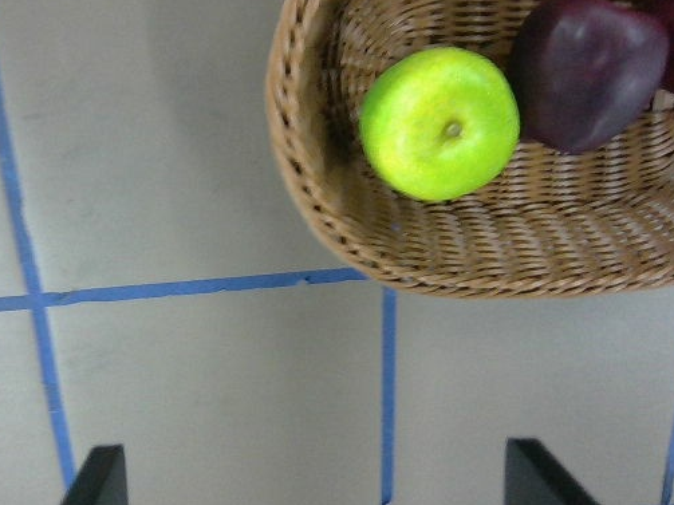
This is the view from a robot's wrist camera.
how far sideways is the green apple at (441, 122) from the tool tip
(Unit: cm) 7.7 right
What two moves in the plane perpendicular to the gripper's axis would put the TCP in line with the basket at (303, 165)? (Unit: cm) 0.7 right, 7.4 up
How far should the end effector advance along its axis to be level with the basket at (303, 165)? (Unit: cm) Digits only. 17.5
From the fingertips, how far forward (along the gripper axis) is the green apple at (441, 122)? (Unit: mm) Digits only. 169
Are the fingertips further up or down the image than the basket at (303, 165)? Down
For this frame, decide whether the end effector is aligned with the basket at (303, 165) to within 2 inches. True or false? False
